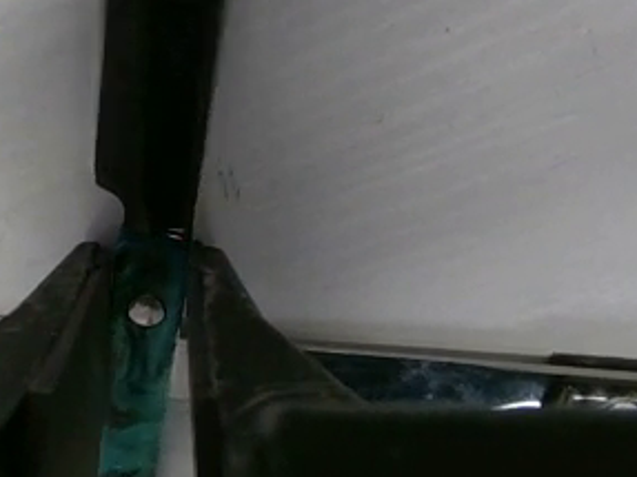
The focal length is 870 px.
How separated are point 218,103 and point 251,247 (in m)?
0.028

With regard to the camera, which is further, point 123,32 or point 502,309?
point 502,309

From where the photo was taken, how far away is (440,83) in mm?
131

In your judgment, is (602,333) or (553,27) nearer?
(553,27)

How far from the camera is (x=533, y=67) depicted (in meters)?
0.131

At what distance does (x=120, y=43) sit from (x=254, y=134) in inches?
0.99

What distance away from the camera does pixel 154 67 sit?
0.403ft

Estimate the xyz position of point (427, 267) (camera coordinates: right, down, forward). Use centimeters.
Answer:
(1.8, 0.5, 15.3)

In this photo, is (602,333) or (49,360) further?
(602,333)

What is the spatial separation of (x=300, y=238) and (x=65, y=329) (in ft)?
0.181

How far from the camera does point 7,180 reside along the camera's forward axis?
0.442 feet

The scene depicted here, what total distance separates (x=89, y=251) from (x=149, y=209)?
0.46 inches

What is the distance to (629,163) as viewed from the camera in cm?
14.4

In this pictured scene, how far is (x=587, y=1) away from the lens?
0.412ft

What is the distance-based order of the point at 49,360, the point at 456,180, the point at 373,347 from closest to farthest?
the point at 49,360
the point at 456,180
the point at 373,347

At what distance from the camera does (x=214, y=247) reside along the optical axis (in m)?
0.144

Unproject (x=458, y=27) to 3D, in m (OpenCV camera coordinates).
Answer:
(0.020, -0.030, 0.126)

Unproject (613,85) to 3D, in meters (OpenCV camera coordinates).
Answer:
(0.043, -0.023, 0.135)

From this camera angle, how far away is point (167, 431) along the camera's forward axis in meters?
0.171

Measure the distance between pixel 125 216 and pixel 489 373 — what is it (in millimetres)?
74

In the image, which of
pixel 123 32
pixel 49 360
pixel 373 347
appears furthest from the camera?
pixel 373 347

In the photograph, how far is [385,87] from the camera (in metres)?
0.131
